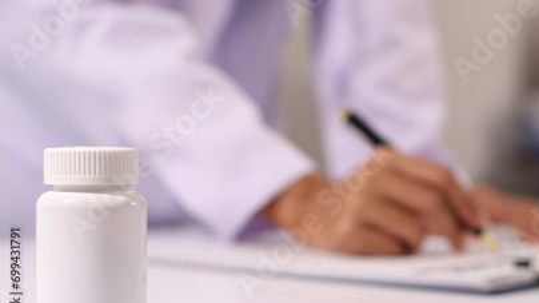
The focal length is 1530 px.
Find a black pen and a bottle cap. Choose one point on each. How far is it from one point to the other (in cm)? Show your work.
Black pen: at (384, 143), depth ≈ 96.0 cm
Bottle cap: at (91, 166), depth ≈ 64.1 cm
Gap in the image plane ≈ 13.5 cm
Depth gap = 96.0 − 64.1 = 31.9 cm
Straight-line distance = √(gap in the image plane² + depth gap²) = √(13.5² + 31.9²) = 34.6 cm
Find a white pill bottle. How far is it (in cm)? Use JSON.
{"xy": [90, 248], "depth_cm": 64.3}
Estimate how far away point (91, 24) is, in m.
0.975
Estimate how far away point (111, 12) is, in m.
0.972
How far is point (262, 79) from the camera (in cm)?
119.5
